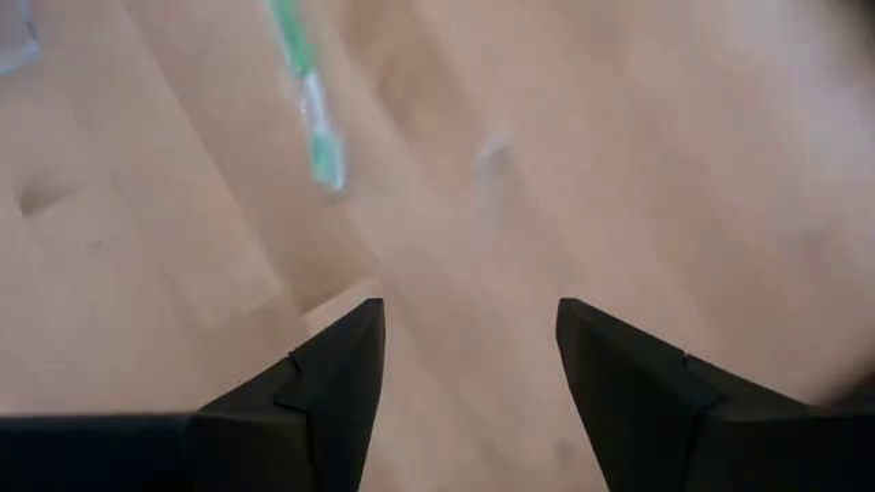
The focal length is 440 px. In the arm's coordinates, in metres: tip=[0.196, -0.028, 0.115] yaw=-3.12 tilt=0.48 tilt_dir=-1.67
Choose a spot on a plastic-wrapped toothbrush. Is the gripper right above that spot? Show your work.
Plastic-wrapped toothbrush: at (326, 144)
Where the gripper would land: (440, 305)
Offset right in the image ≈ -0.063 m
Offset up in the image ≈ 0.087 m
Image right, in the arm's axes = (cos(yaw), sin(yaw)) = (cos(-3.12), sin(-3.12)) = (-1.000, -0.022)
Image up, in the arm's axes = (-sin(yaw), cos(yaw)) = (0.022, -1.000)
Move = offset right × image right + offset up × image up = -0.063 × (-1.000, -0.022) + 0.087 × (0.022, -1.000) = (0.065, -0.086) m
Goal = tip + move = (0.196, -0.028) + (0.065, -0.086) = (0.261, -0.114) m
Length of the move = √(0.065² + (-0.086)²) = 0.108 m
Lined up (within 0.02 m)? 0.108 ≥ 0.02, so no
